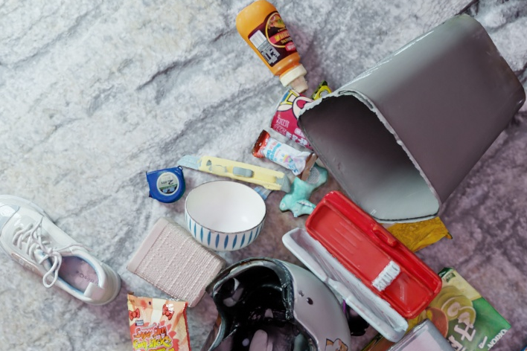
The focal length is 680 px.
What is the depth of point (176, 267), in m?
0.941
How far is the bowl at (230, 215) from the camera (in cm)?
98.5
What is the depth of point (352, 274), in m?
0.856
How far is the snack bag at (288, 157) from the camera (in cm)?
100.8
